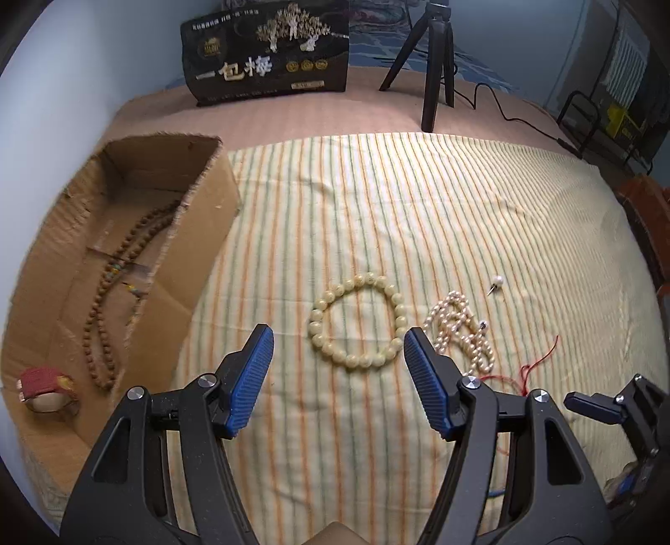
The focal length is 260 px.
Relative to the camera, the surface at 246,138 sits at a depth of 24.8 cm.
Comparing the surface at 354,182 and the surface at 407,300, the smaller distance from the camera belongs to the surface at 407,300.
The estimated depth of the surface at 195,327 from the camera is 14.7 cm.
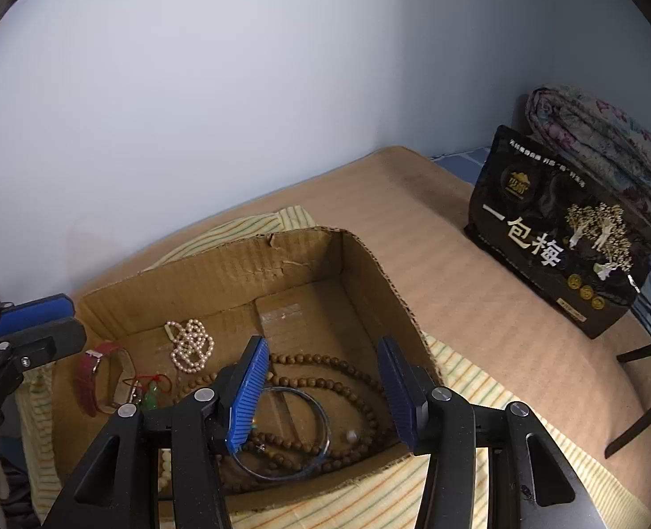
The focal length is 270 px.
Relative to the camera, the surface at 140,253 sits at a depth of 29.5 cm.
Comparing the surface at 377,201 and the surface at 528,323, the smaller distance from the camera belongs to the surface at 528,323.
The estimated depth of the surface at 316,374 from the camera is 18.5 cm.
